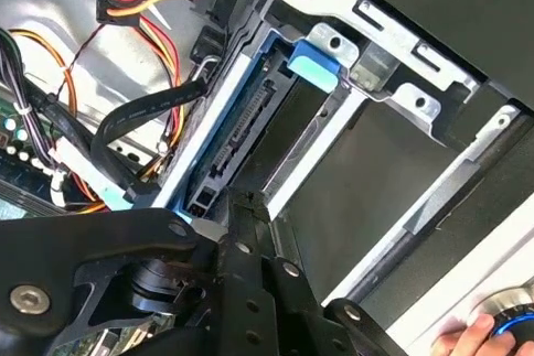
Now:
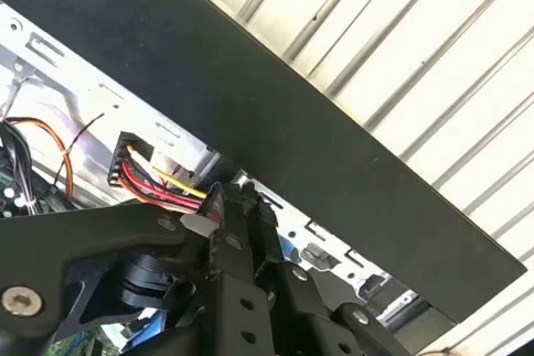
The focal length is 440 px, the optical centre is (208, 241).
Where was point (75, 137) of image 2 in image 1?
[76, 54]
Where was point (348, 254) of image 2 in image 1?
[416, 51]
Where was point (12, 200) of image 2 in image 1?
[15, 133]
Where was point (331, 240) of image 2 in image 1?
[393, 29]
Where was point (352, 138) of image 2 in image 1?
out of view
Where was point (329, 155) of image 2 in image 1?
out of view
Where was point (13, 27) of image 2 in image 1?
out of view
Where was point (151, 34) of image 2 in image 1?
out of view
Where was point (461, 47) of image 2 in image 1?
out of view
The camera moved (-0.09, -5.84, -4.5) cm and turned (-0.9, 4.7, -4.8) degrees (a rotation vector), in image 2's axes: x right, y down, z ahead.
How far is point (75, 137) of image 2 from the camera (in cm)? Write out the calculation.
In image 1: (76, 54)
Lens distortion: small
Without the rotation = (76, 54) rotated by (0.9, -4.7, 4.8) degrees = (52, 28)
Disparity in y = 28 - 137 = -109 px
Pixels from centre = 28 - 241 = -213 px
Depth = (focal length · move down - pixels from centre · move ahead) / disparity = (440 · (-5.84) - (-213) · (-4.5)) / (-109) = (-2569.6 - 958.5) / (-109) = -3528.1 / (-109) = 32.4 cm
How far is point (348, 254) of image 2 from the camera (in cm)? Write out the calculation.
In image 1: (416, 51)
Lens distortion: small
Without the rotation = (416, 51) rotated by (0.9, -4.7, 4.8) degrees = (389, 66)
Disparity in y = 66 - 254 = -188 px
Pixels from centre = 66 - 241 = -175 px
Depth = (focal length · move down - pixels from centre · move ahead) / disparity = (440 · (-5.84) - (-175) · (-4.5)) / (-188) = (-2569.6 - 787.5) / (-188) = -3357.1 / (-188) = 17.9 cm
